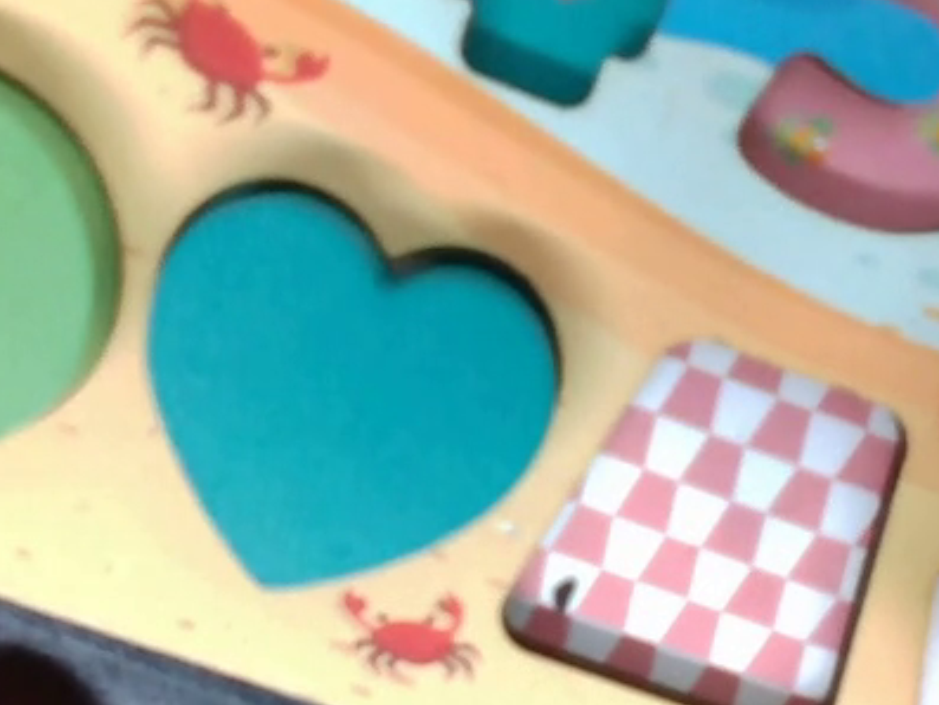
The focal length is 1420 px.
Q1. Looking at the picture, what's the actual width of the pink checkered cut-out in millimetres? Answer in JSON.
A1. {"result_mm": 30}

